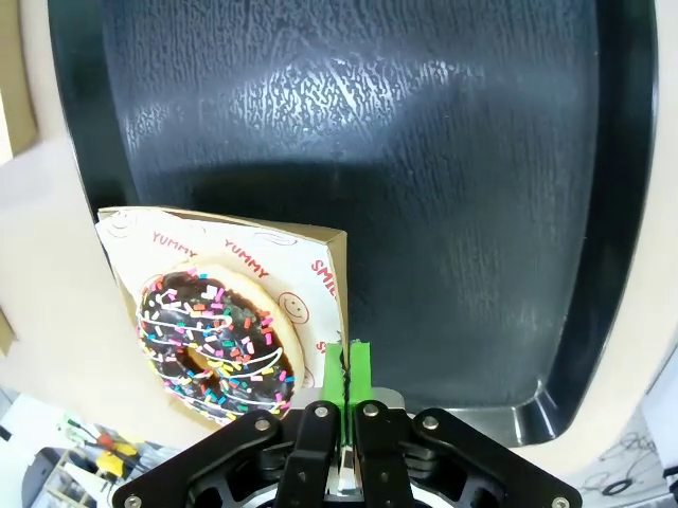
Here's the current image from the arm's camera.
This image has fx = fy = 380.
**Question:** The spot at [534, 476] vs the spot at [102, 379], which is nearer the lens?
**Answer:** spot at [534, 476]

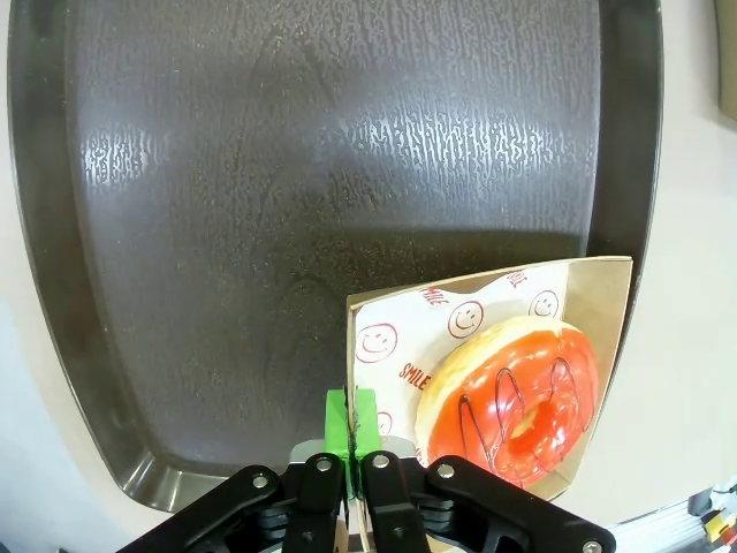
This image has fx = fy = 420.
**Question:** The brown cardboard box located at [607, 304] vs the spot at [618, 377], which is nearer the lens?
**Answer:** brown cardboard box located at [607, 304]

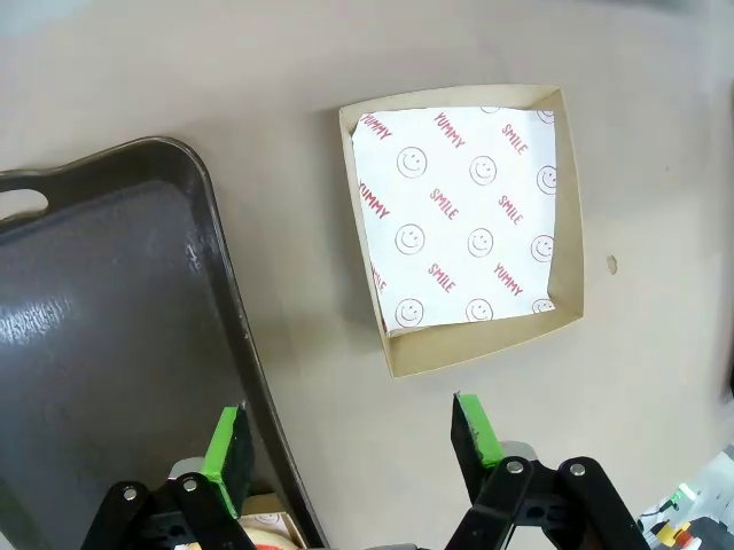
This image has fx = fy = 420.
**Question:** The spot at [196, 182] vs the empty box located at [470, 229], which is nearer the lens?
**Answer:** spot at [196, 182]

